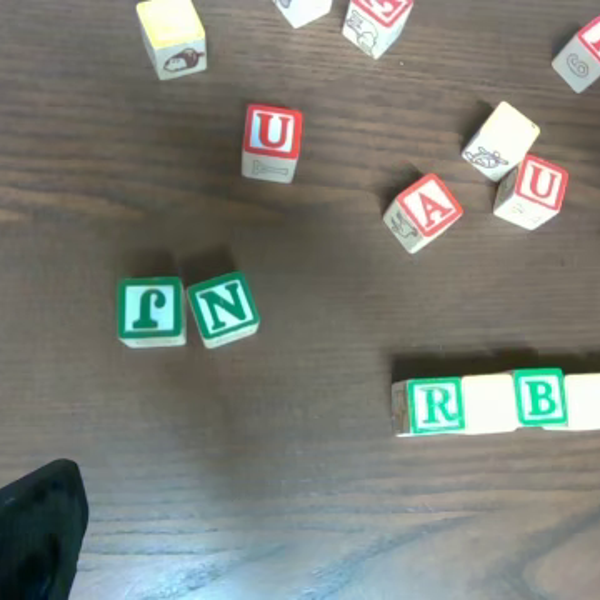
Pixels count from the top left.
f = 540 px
100 mm forward along the gripper axis — would that still leave it short of the green cube at 150,310? Answer yes or no.
Yes
Looking at the gripper, is the green cube at 150,310 off to its left or its right?
left
